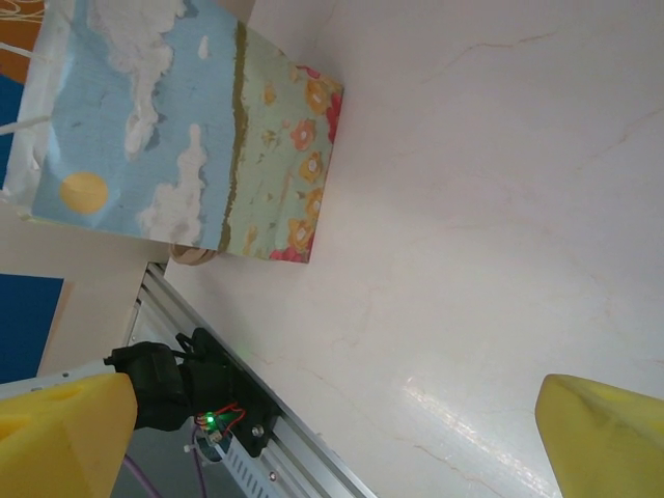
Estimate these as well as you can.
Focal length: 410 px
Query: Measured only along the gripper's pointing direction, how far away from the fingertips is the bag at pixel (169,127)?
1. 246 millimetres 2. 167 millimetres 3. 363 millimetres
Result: 1
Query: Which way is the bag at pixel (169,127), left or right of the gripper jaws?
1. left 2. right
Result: 1
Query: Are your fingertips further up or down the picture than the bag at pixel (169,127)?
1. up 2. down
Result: 2
